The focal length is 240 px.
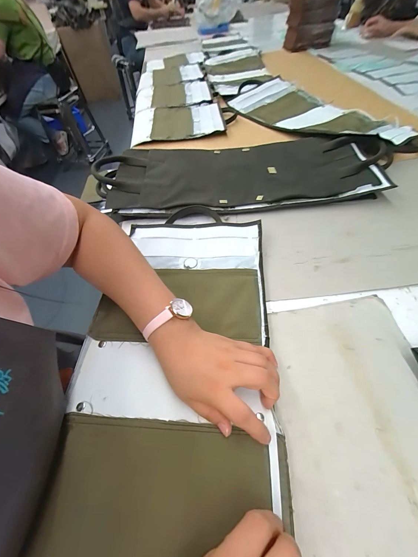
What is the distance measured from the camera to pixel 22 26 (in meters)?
1.631

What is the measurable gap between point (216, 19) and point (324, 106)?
1.741m

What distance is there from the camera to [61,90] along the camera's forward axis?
78.36 inches

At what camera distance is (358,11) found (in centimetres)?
128.9

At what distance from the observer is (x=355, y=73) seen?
3.114ft

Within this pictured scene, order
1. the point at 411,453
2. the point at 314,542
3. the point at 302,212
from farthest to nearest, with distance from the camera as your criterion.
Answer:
1. the point at 302,212
2. the point at 411,453
3. the point at 314,542

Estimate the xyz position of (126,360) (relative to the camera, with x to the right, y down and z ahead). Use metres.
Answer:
(-0.103, 0.104, 0.304)

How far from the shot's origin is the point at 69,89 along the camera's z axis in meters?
2.089

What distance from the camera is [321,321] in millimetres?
324

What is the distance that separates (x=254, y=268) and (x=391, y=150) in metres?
0.444

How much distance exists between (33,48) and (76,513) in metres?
2.571

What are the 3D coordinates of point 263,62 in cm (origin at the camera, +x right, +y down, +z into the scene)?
(23.5, -92.6, 103.6)

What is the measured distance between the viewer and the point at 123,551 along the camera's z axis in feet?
0.670

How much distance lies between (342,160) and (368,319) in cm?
37.0

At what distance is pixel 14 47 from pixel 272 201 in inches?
95.11

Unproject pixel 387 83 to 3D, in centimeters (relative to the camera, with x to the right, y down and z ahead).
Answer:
(61.3, -66.8, 82.3)

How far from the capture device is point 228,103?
78.3 cm

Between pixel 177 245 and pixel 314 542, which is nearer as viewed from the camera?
pixel 314 542

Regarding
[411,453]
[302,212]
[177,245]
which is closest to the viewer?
[411,453]

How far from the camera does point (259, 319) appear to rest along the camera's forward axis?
0.325 m

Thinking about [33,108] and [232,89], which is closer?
[232,89]

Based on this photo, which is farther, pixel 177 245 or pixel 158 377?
pixel 177 245

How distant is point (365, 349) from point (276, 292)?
130 millimetres
